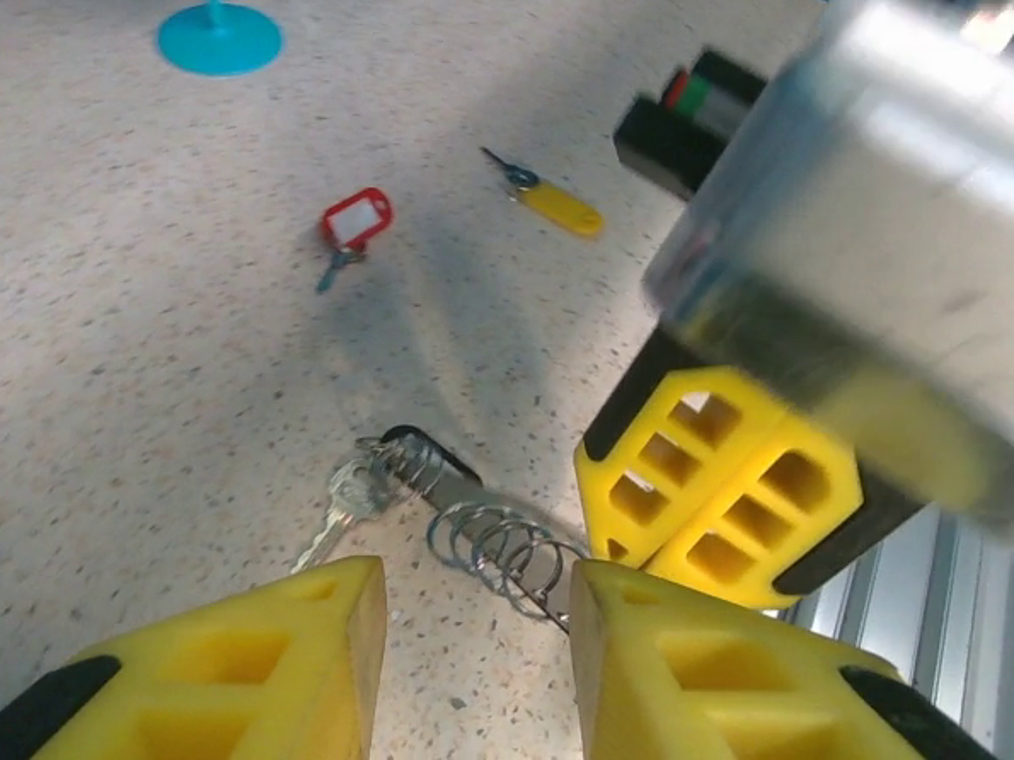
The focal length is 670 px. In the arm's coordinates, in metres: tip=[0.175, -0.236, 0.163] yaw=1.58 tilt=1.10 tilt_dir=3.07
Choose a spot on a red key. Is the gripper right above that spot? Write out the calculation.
Red key: pixel (350, 224)
Going straight down, the gripper lands at: (411, 723)
Gap right in the picture ≈ -0.043 m
Gap up in the picture ≈ 0.208 m
Picture right, in the arm's axes = (cos(yaw), sin(yaw)) = (cos(1.58), sin(1.58)) = (-0.009, 1.000)
Picture up, in the arm's axes = (-sin(yaw), cos(yaw)) = (-1.000, -0.009)
Move = gap right · picture right + gap up · picture up = -0.043 · (-0.009, 1.000) + 0.208 · (-1.000, -0.009) = (-0.208, -0.045) m
Target = tip + move = (0.175, -0.236) + (-0.208, -0.045) = (-0.033, -0.281) m
Length of the move = √((-0.208)² + (-0.045)²) = 0.213 m
Lined up (within 0.02 m)? 0.213 ≥ 0.02, so no
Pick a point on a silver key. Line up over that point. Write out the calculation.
Silver key: pixel (341, 505)
Going straight down, the gripper lands at: (411, 723)
Gap right in the picture ≈ -0.031 m
Gap up in the picture ≈ 0.073 m
Picture right, in the arm's axes = (cos(yaw), sin(yaw)) = (cos(1.58), sin(1.58)) = (-0.009, 1.000)
Picture up, in the arm's axes = (-sin(yaw), cos(yaw)) = (-1.000, -0.009)
Move = gap right · picture right + gap up · picture up = -0.031 · (-0.009, 1.000) + 0.073 · (-1.000, -0.009) = (-0.073, -0.032) m
Target = tip + move = (0.175, -0.236) + (-0.073, -0.032) = (0.102, -0.268) m
Length of the move = √((-0.073)² + (-0.032)²) = 0.080 m
Already lined up (within 0.02 m)? 0.080 ≥ 0.02, so no
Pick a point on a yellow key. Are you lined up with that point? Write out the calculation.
Yellow key: pixel (551, 203)
Going straight down, the gripper lands at: (411, 723)
Gap right in the picture ≈ 0.059 m
Gap up in the picture ≈ 0.248 m
Picture right, in the arm's axes = (cos(yaw), sin(yaw)) = (cos(1.58), sin(1.58)) = (-0.009, 1.000)
Picture up, in the arm's axes = (-sin(yaw), cos(yaw)) = (-1.000, -0.009)
Move = gap right · picture right + gap up · picture up = 0.059 · (-0.009, 1.000) + 0.248 · (-1.000, -0.009) = (-0.249, 0.057) m
Target = tip + move = (0.175, -0.236) + (-0.249, 0.057) = (-0.074, -0.179) m
Length of the move = √((-0.249)² + 0.057²) = 0.255 m
Lined up (within 0.02 m)? 0.255 ≥ 0.02, so no
